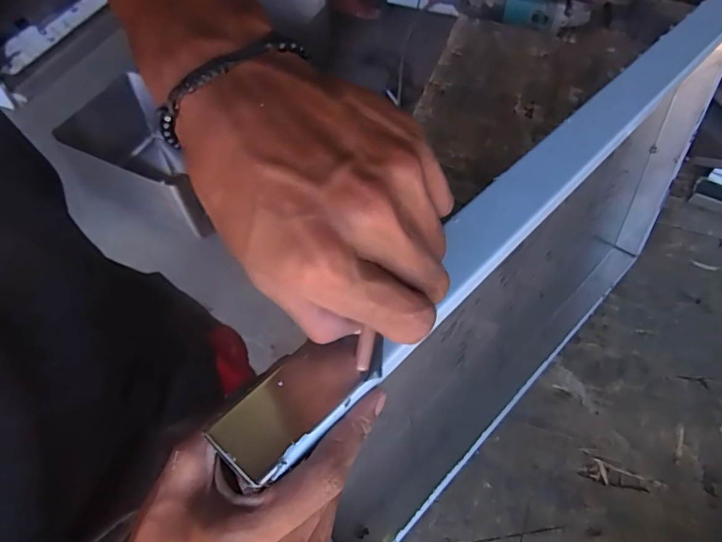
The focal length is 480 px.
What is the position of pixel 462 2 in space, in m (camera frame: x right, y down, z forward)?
(0.215, -0.561, 1.030)

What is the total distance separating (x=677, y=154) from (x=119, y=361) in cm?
61.5

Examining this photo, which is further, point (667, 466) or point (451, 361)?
point (667, 466)

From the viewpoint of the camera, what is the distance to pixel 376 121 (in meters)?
0.19

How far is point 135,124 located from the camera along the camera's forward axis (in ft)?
6.45

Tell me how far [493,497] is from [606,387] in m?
0.20

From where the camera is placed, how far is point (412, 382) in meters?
0.37

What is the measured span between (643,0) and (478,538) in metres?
1.17

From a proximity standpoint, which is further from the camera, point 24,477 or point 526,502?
point 526,502

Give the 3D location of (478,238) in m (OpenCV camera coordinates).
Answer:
(0.067, -0.018, 0.271)

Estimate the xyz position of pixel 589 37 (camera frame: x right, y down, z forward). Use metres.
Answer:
(0.486, -0.493, 1.020)

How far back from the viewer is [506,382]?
560mm

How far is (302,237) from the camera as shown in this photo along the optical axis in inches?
6.54

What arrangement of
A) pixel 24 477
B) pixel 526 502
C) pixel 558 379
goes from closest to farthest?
pixel 24 477 < pixel 526 502 < pixel 558 379

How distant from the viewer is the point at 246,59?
7.62 inches

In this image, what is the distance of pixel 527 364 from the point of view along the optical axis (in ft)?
1.84

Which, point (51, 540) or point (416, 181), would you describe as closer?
point (416, 181)

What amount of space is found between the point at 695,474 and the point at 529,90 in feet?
2.22

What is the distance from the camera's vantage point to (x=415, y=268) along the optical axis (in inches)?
7.35

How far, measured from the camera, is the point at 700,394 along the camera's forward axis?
559 millimetres

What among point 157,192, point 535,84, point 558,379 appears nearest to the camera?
point 558,379

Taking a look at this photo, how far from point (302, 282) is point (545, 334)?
499mm

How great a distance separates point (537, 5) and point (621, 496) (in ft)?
2.96
